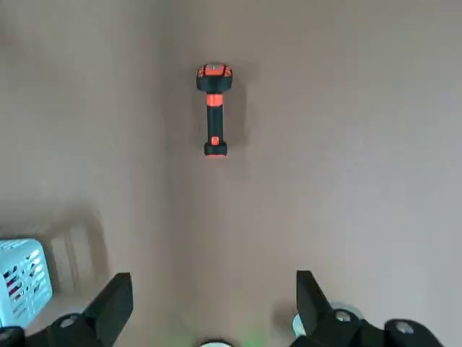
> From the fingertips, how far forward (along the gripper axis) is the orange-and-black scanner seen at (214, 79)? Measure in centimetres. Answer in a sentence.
The fingertips would draw even with the orange-and-black scanner seen at (214, 79) after a forward move of 39.4 cm.
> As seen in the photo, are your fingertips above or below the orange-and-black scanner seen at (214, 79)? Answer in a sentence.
In the photo, the fingertips are below the orange-and-black scanner seen at (214, 79).
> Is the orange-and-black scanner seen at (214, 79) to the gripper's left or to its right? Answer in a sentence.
Horizontally, the orange-and-black scanner seen at (214, 79) is offset from the gripper to the left.
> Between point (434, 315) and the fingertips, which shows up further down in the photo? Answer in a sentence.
In the photo, point (434, 315) appears further down.
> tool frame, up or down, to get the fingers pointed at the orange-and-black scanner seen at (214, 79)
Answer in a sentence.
For pointing at the orange-and-black scanner seen at (214, 79), the required vertical shift in the tool frame is up.
